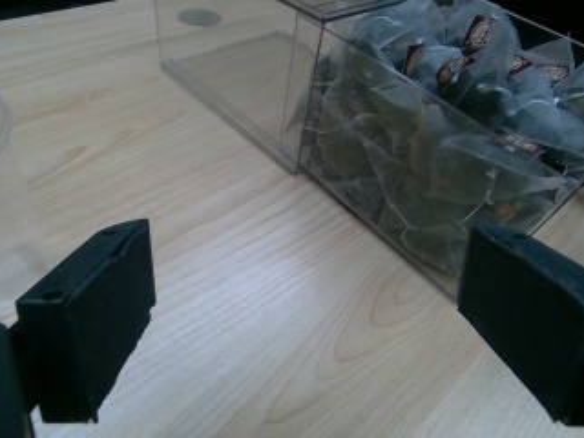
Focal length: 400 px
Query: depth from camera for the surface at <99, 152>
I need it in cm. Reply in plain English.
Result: Somewhere near 27.3 cm.
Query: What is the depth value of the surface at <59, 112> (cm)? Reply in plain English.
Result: About 29.7 cm from the camera.
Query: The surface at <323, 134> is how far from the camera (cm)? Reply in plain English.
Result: 25.3 cm or so.
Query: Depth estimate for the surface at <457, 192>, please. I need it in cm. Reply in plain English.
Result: Estimated at 19.9 cm.
